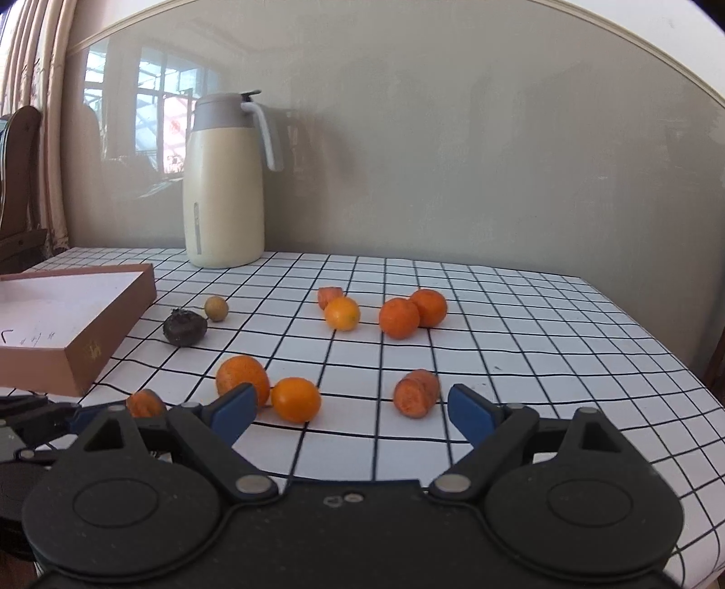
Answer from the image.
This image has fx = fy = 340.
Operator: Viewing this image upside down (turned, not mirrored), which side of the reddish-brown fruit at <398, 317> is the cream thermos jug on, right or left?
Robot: Right
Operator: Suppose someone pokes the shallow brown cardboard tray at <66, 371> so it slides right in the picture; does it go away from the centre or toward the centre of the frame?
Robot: Toward the centre
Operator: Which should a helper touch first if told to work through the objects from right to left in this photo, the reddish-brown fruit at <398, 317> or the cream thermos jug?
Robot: The reddish-brown fruit
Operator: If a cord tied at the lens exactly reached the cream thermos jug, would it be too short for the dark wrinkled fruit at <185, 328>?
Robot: No
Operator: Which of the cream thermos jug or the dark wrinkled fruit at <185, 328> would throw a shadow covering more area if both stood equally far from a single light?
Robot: The cream thermos jug
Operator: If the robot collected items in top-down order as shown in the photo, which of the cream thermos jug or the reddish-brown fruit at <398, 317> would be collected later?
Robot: The reddish-brown fruit
